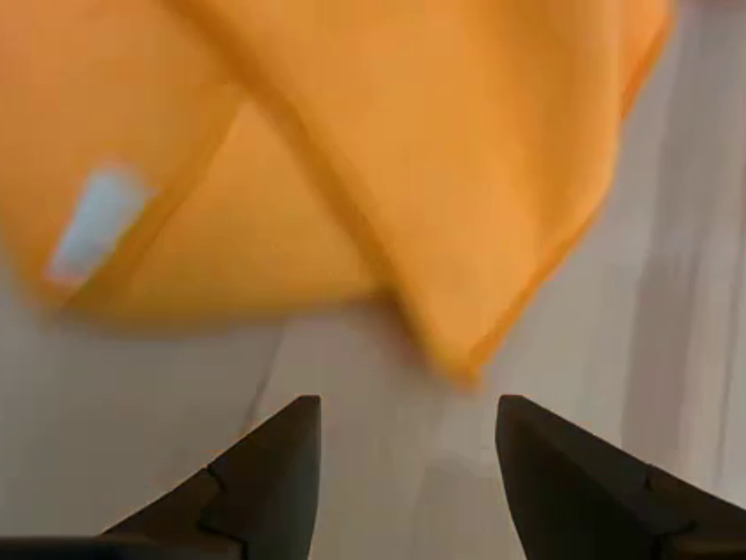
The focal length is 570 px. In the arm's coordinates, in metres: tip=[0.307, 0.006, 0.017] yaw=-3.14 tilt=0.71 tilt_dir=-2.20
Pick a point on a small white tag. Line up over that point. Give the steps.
Small white tag: at (116, 193)
Going straight down, the gripper lands at: (359, 417)
Error right in the picture ≈ -0.056 m
Error up in the picture ≈ 0.041 m
Picture right, in the arm's axes = (cos(yaw), sin(yaw)) = (cos(-3.14), sin(-3.14)) = (-1.000, -0.002)
Picture up, in the arm's axes = (-sin(yaw), cos(yaw)) = (0.002, -1.000)
Move = error right · picture right + error up · picture up = -0.056 · (-1.000, -0.002) + 0.041 · (0.002, -1.000) = (0.056, -0.041) m
Target = tip + move = (0.307, 0.006) + (0.056, -0.041) = (0.363, -0.035) m
Distance to move = √(0.056² + (-0.041)²) = 0.069 m
Lined up before the move (within 0.02 m)? 0.069 ≥ 0.02, so no
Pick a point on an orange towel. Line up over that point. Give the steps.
Orange towel: at (327, 150)
Going straight down, the gripper lands at: (359, 417)
Error right in the picture ≈ -0.015 m
Error up in the picture ≈ 0.059 m
Picture right, in the arm's axes = (cos(yaw), sin(yaw)) = (cos(-3.14), sin(-3.14)) = (-1.000, -0.002)
Picture up, in the arm's axes = (-sin(yaw), cos(yaw)) = (0.002, -1.000)
Move = error right · picture right + error up · picture up = -0.015 · (-1.000, -0.002) + 0.059 · (0.002, -1.000) = (0.015, -0.059) m
Target = tip + move = (0.307, 0.006) + (0.015, -0.059) = (0.322, -0.053) m
Distance to move = √(0.015² + (-0.059)²) = 0.061 m
Lined up before the move (within 0.02 m)? 0.061 ≥ 0.02, so no
